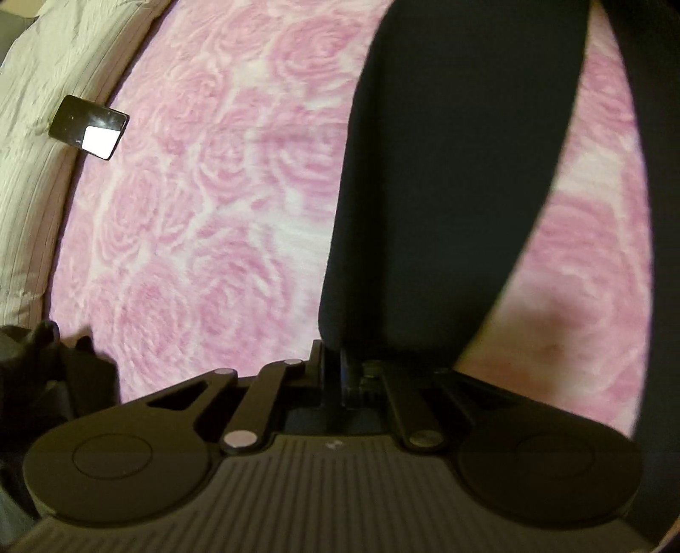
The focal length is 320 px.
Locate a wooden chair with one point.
No wooden chair in this image.
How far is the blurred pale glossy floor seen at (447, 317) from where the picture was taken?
No blurred pale glossy floor in this image.
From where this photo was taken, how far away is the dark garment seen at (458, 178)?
7.5 inches.
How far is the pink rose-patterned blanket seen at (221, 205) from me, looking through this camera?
10.0 inches.
